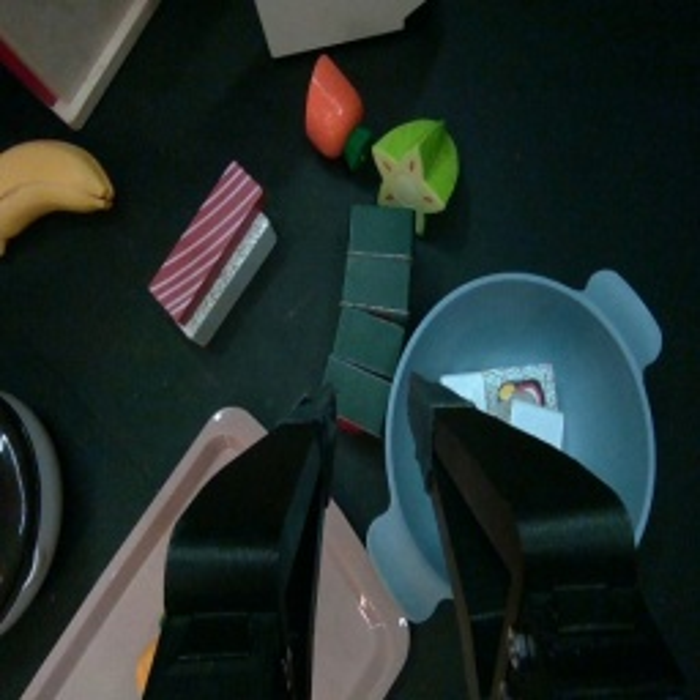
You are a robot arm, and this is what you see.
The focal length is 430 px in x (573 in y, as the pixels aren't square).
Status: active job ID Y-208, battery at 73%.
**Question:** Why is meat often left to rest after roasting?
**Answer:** So it keeps more of its juices when cut.

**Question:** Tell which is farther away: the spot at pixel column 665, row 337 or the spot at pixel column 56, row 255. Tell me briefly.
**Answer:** The spot at pixel column 56, row 255 sits farther back.

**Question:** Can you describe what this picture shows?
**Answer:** A black two-fingered gripper reaches over a dark surface with toy food, including a banana and a sushi-like piece with pink stripes, along with a blue bowl and a pink tray.

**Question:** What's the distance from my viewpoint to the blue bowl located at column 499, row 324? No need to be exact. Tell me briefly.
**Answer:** Estimated at 22 cm.

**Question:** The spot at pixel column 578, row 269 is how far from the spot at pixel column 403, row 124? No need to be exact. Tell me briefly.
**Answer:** I'd say 12 cm.

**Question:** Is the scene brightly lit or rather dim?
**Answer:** The scene is rather dim.

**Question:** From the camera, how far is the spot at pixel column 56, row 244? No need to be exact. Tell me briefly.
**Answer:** Close to 28 cm.

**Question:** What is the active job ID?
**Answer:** The active job ID is Y-208.

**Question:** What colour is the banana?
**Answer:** The banana is yellow.

